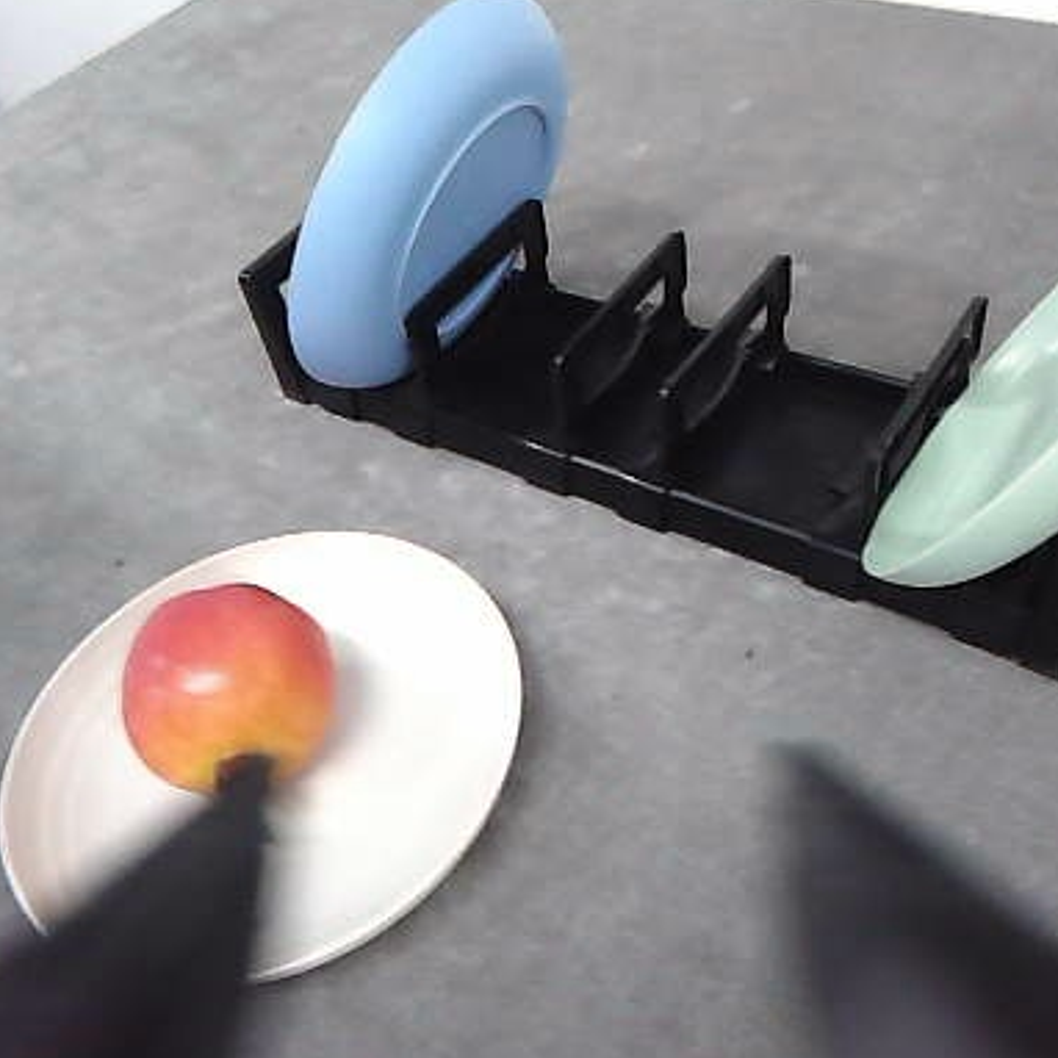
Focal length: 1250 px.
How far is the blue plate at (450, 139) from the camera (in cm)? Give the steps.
Real span: about 18.3 cm
Opposite edges: (295, 348), (548, 22)
Span in pixels = sqrt((548 - 295)^2 + (348 - 22)^2) = 413 px
Depth = focal length * real span / span in pixels = 1250 * 18.3 / 413 = 55.4 cm
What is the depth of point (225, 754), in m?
0.45
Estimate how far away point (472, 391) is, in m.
0.63
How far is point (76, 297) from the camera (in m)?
0.77
